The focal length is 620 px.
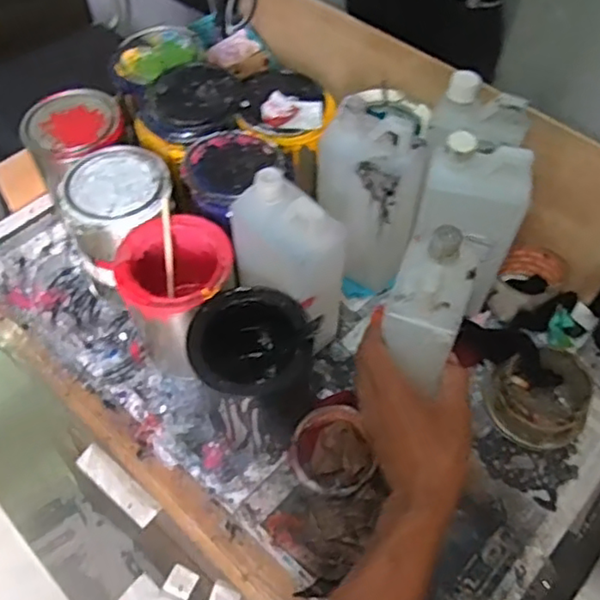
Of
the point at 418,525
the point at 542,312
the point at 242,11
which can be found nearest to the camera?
the point at 418,525

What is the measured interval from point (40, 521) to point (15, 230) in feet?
1.926

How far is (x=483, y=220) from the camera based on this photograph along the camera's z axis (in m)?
0.591

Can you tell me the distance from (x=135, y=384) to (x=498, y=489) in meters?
0.372

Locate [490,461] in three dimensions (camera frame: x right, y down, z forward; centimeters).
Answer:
(18.5, 15.6, 60.5)

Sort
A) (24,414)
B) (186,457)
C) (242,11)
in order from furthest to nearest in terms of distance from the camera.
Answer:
(24,414) > (242,11) > (186,457)

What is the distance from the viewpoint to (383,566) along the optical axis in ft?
1.266

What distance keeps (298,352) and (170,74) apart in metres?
0.356

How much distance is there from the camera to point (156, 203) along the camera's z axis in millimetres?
594

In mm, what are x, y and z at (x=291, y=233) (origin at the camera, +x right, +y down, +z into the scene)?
(-7, -56, 520)

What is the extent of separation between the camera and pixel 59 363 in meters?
0.656

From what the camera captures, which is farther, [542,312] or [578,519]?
[542,312]

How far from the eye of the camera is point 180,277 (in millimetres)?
642

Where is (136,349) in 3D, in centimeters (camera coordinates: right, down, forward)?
(-17.5, 5.3, 66.6)

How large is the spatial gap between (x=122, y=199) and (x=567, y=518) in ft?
1.675

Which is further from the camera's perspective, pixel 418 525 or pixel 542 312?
pixel 542 312

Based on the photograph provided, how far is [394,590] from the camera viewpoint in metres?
0.377

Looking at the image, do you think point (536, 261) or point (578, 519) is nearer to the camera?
point (578, 519)

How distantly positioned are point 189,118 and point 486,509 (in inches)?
18.93

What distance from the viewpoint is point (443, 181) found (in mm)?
558

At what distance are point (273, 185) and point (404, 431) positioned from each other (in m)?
0.226

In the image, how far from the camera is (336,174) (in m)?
0.611

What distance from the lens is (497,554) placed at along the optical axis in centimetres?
55.7
